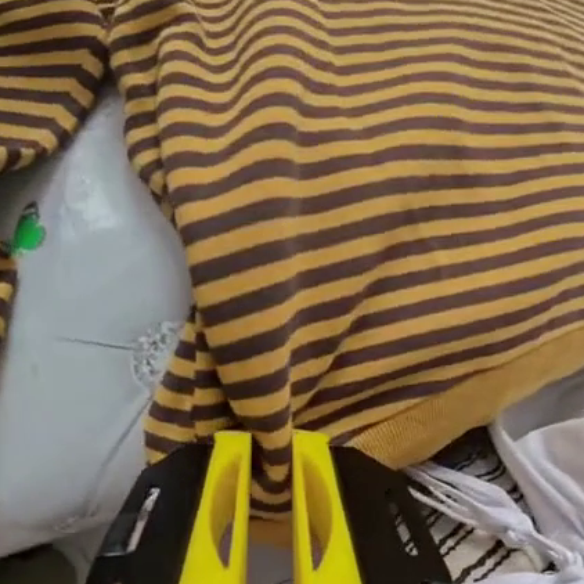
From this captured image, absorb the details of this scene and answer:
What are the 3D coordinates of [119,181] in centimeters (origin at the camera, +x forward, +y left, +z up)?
(15.8, 7.0, 5.0)

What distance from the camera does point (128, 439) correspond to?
0.451ft

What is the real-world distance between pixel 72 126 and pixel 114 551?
17.2 centimetres

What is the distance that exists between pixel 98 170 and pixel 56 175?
0.067 feet

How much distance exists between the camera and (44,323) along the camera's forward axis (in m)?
0.14

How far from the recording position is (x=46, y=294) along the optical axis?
14.3cm

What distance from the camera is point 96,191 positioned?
6.15 inches

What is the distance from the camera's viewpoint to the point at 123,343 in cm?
14.2

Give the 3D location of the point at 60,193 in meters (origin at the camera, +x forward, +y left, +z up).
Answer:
(0.155, 0.097, 0.049)

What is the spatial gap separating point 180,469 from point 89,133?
6.03 inches

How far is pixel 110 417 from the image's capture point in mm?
137

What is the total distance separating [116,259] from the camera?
0.15 m

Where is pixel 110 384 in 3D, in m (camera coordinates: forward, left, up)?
(0.139, 0.071, -0.032)

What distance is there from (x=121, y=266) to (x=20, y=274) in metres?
0.05

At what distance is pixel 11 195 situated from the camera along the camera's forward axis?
152 millimetres

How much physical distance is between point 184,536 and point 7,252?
13.5cm

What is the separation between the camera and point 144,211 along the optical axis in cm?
15.6
